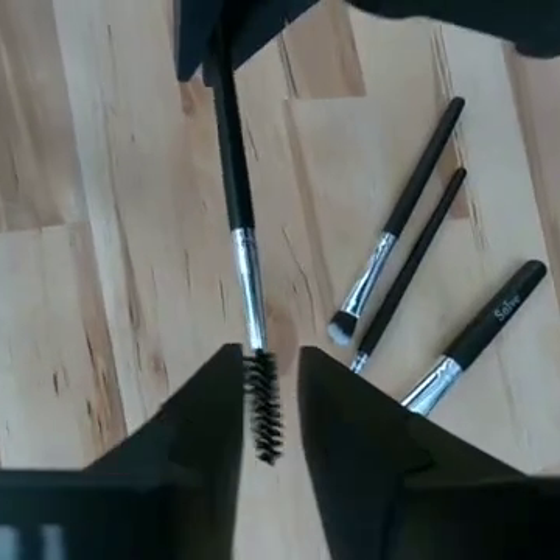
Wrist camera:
How far is the thin black spoolie brush near (221,77) displaced sideways from the gripper fingers? Give it in cm. Answer in JSON. Count right as positive. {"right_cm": -1.4}
How far from the tips of my gripper is the slim makeup brush near (343,325)? Give it in cm. Answer in JSON. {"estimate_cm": 10.7}
what depth is the thin black spoolie brush near (221,77) at
Give it in cm. Answer in JSON. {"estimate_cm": 13.9}
